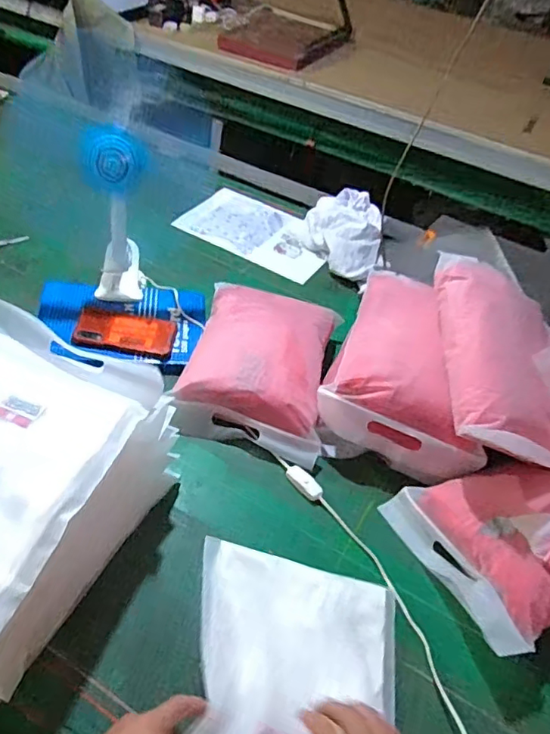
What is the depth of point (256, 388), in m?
0.783
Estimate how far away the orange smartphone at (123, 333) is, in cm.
87.3
